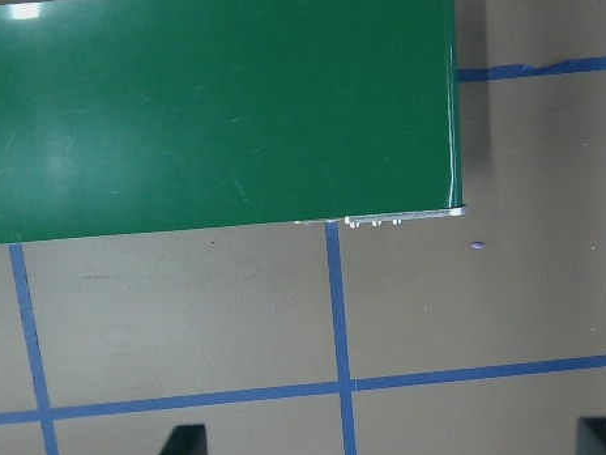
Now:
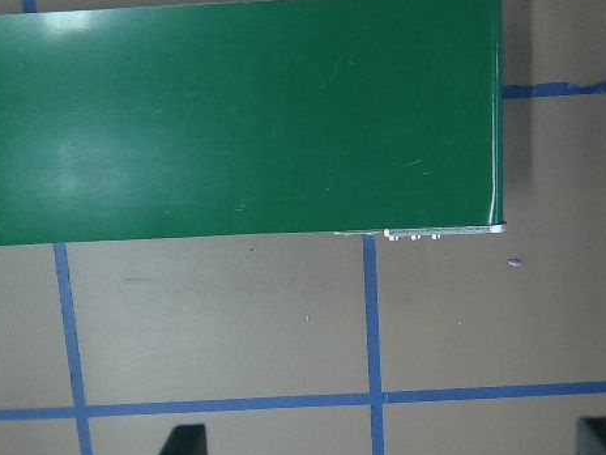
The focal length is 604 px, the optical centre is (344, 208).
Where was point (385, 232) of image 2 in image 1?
[346, 219]
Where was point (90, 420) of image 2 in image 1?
[56, 422]
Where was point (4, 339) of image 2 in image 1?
out of view
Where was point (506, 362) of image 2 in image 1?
[472, 344]
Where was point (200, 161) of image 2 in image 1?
[155, 154]
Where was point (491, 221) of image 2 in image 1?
[451, 204]
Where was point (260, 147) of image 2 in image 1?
[216, 137]
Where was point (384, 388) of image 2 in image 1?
[353, 376]
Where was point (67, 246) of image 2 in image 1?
[23, 246]
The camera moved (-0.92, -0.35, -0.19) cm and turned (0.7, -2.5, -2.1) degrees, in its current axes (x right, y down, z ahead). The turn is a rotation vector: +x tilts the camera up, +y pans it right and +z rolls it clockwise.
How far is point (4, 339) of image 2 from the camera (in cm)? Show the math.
Same point in image 1: out of view, so can't triangulate
Estimated depth ≈ 49.2 cm
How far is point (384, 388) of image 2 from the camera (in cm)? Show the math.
Same point in image 1: (353, 376)
Lens distortion: small
With the camera's turn undone = (353, 376) rotated by (-0.7, 2.5, 2.1) degrees = (373, 385)
Shift in x = 373 - 384 = -11 px
Pixels from centre = 373 - 344 = 29 px
Depth = (focal length × move right - pixels from centre × move ahead) / shift = (604 × (-0.92) - 29 × (-0.19)) / (-11) = (-555.68 - (-5.51)) / (-11) = -550.17 / (-11) = 50.0 cm
